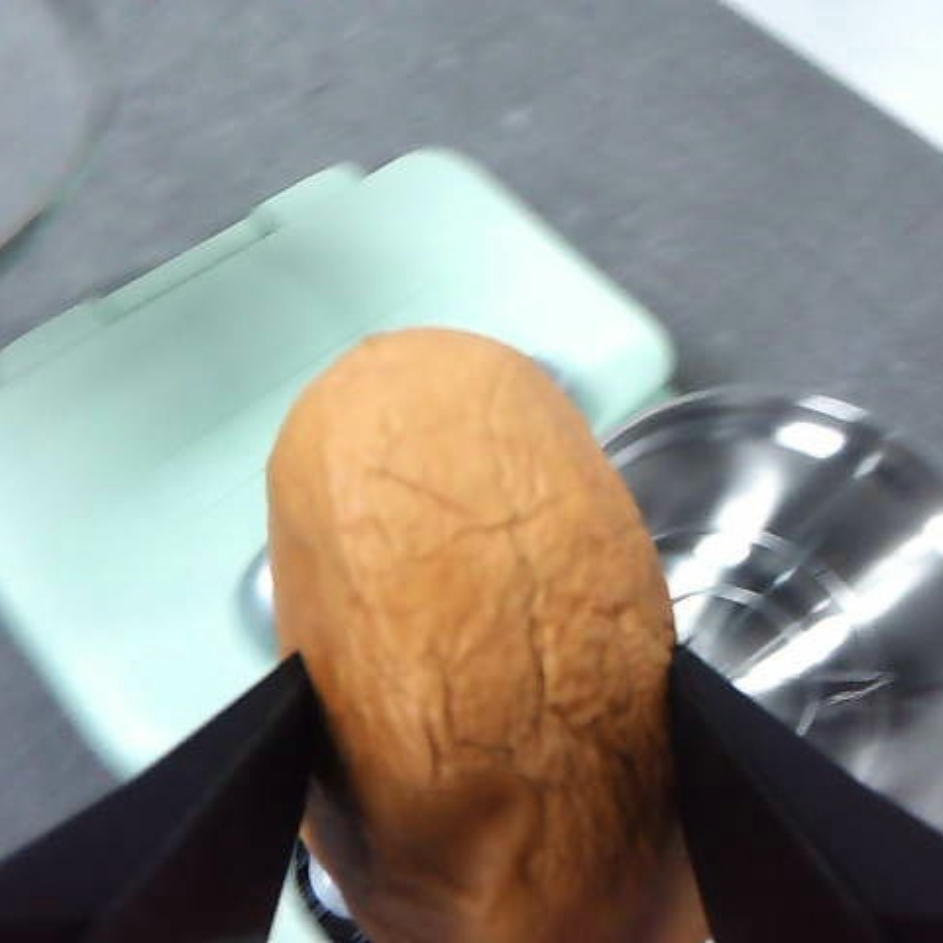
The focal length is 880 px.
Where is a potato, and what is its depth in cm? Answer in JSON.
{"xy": [472, 631], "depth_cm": 10.1}
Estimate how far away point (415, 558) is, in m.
0.103
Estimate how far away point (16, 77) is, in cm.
53.0
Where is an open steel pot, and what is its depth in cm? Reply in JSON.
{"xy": [843, 580], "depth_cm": 30.4}
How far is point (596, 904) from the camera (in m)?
0.103
